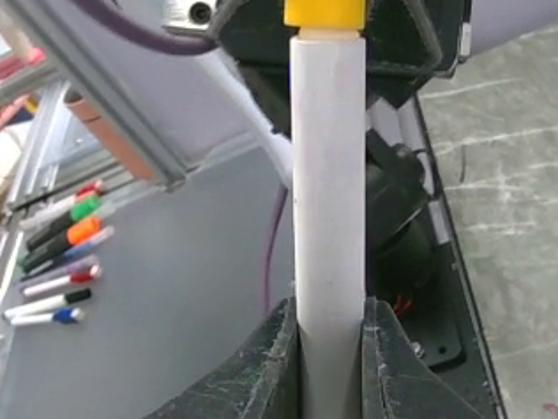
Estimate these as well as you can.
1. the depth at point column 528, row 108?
Around 0.644 m
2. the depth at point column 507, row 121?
Around 0.647 m
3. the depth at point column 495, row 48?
Around 0.725 m
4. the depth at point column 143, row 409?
Around 0.641 m
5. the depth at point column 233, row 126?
Around 0.836 m
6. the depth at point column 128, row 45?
Around 0.758 m
